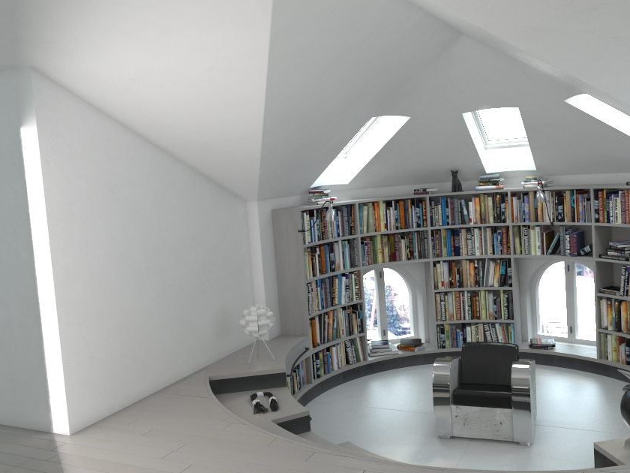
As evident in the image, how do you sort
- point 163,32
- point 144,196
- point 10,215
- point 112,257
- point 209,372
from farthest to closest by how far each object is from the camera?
point 209,372 > point 144,196 > point 112,257 > point 10,215 > point 163,32

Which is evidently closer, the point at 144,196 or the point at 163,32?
the point at 163,32

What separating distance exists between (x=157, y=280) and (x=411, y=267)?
370 cm

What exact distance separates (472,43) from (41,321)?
433cm

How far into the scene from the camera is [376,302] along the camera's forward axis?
1592 cm

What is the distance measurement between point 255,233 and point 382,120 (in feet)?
6.13

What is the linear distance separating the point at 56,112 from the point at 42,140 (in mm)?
244

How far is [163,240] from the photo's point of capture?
571 cm

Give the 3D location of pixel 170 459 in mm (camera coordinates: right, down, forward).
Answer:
(-917, 1416, 4231)

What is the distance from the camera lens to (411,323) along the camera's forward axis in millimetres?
17074

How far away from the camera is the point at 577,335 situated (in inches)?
764

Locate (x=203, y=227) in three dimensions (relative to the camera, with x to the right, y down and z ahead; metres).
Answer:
(-1.05, -0.08, 6.24)

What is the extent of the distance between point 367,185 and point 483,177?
4.47 feet

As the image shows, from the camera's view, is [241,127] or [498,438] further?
[498,438]

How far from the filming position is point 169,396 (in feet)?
17.9

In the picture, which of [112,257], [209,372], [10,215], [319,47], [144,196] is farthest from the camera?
[209,372]

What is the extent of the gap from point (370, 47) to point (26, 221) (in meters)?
2.79

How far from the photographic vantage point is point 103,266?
5.07 meters

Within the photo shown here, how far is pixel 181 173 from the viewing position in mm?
5951

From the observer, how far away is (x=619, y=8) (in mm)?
3260

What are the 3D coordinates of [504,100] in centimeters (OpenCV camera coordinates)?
(190, -137, 669)

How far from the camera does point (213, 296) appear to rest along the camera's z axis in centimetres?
636

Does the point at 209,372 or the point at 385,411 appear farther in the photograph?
the point at 385,411
